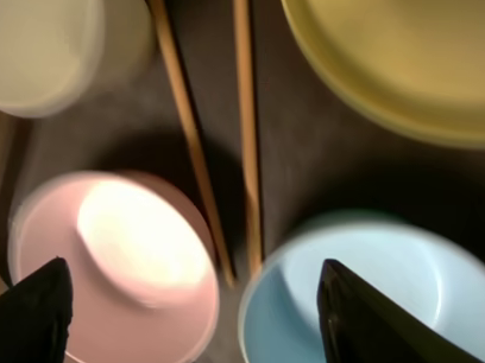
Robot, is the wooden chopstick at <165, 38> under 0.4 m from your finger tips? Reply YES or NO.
YES
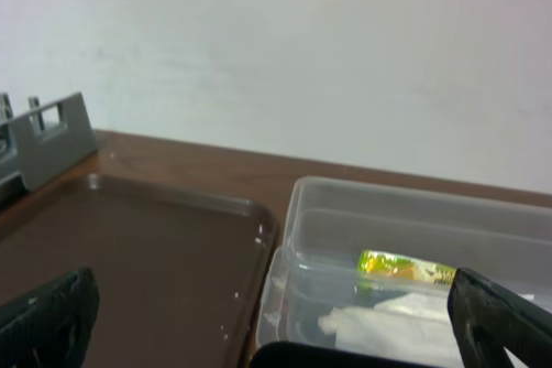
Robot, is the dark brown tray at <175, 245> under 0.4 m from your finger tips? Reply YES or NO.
YES
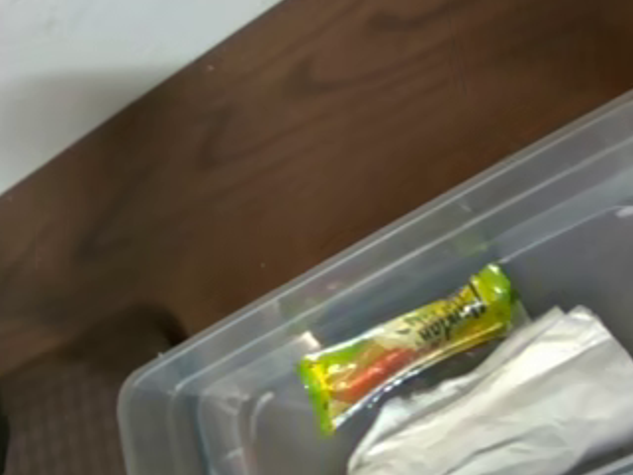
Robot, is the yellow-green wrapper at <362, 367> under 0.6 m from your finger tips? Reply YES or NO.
YES
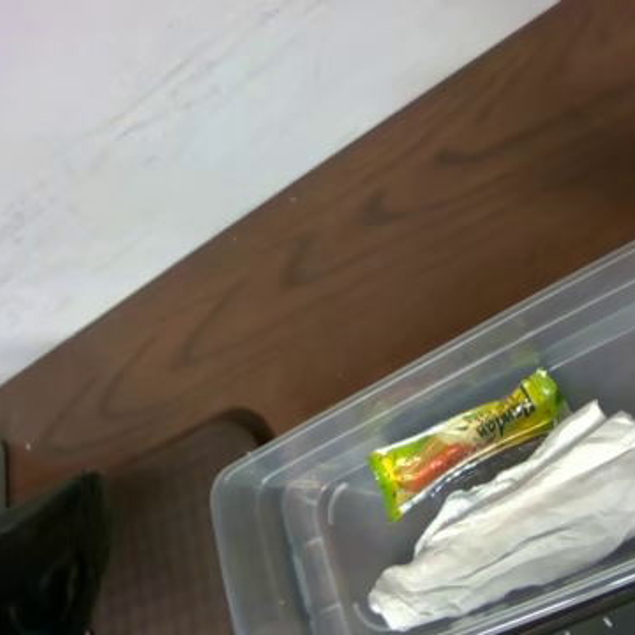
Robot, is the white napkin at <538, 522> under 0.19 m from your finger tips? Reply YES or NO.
NO
